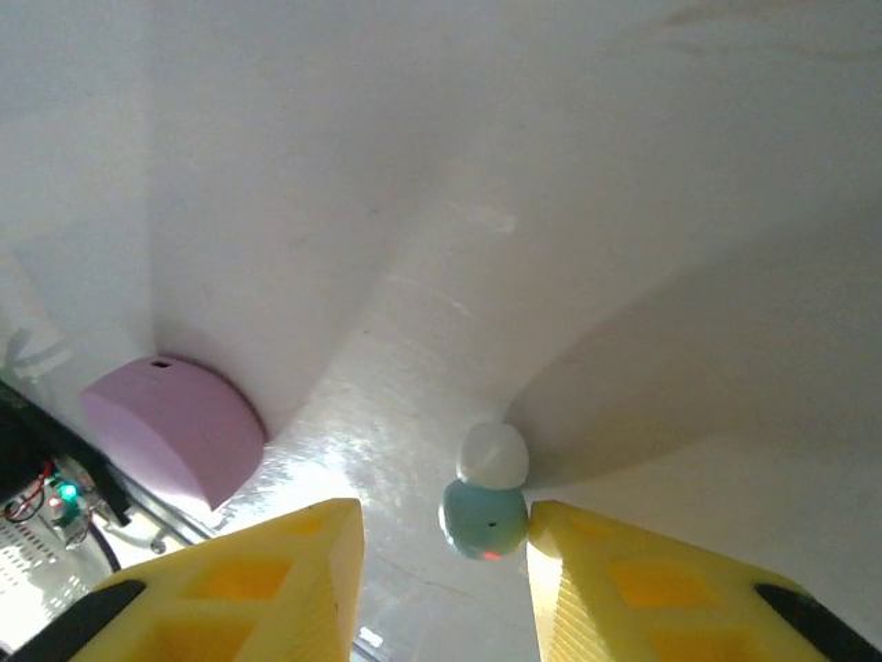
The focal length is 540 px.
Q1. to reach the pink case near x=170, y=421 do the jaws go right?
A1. no

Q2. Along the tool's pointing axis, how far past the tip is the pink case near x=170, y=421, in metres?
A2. 0.041

